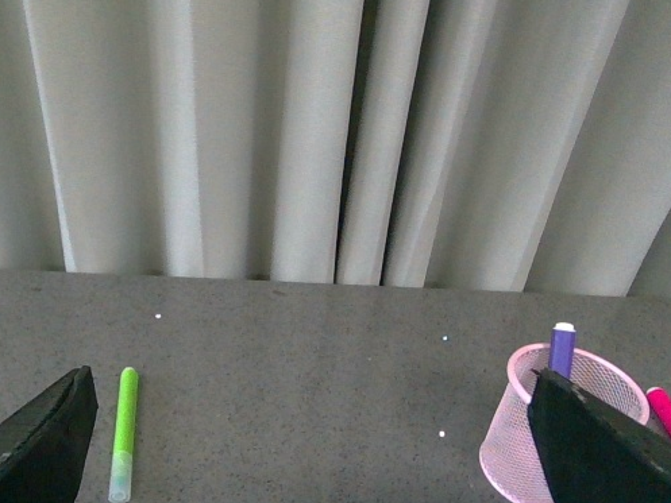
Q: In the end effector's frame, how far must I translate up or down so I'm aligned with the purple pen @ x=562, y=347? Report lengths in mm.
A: down 173
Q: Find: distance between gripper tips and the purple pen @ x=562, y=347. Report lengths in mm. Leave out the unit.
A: 365
